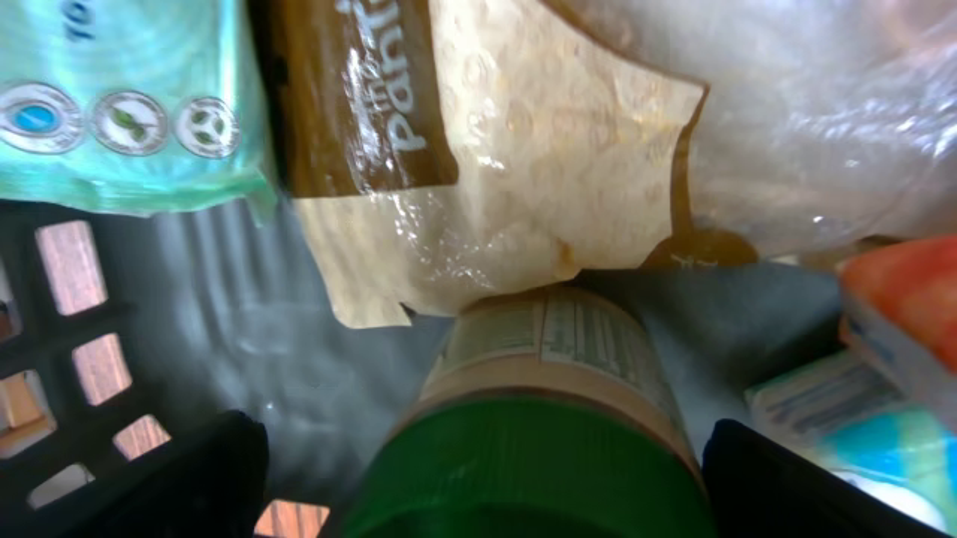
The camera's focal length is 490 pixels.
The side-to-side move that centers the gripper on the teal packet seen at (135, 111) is 7 centimetres to the left.
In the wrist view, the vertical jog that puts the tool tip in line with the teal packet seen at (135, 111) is 6 centimetres up.
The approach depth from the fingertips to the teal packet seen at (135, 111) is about 3 centimetres.
